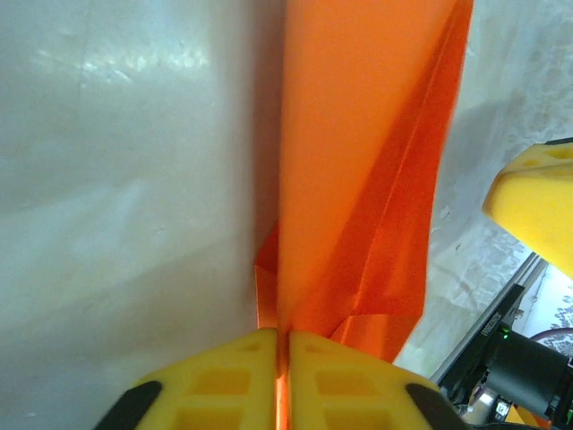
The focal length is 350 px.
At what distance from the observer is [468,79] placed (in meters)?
0.14

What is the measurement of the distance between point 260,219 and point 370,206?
0.05 meters

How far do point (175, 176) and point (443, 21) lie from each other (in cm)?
10.2

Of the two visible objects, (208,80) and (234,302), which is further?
(234,302)

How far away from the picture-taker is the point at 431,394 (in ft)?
0.20

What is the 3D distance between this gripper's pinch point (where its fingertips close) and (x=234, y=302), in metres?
0.02

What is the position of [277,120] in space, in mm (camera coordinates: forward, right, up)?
(77, -1, 21)

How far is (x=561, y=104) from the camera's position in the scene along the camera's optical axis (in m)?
0.27

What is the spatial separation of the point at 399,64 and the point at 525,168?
51 millimetres

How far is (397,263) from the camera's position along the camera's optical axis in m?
0.13

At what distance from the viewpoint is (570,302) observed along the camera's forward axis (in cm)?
56.4

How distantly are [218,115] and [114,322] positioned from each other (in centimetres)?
4.4

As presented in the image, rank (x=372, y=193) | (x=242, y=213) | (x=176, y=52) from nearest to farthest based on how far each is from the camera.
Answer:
(x=176, y=52), (x=242, y=213), (x=372, y=193)

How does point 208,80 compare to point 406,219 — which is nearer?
point 208,80

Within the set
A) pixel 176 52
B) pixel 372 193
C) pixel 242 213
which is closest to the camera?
pixel 176 52

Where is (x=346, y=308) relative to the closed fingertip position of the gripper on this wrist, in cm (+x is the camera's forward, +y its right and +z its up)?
(3.1, 2.2, 0.2)

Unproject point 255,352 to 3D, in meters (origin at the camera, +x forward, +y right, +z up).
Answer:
(0.077, -0.005, -0.029)

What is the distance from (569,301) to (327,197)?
26.31 inches

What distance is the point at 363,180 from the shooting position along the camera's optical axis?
10.8cm

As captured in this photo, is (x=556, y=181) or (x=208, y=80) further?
(x=556, y=181)

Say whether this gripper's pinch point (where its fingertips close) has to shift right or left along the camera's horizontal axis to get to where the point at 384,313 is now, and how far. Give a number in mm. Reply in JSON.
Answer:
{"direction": "right", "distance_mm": 40}

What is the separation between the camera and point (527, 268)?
0.43 m

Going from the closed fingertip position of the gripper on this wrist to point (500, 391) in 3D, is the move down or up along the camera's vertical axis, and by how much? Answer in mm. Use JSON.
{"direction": "down", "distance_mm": 132}

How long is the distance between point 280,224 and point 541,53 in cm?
20.0

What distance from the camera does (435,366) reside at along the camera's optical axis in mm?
257

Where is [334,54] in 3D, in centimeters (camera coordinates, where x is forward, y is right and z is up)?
(8.2, 1.3, 3.8)

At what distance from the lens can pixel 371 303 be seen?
0.13 m
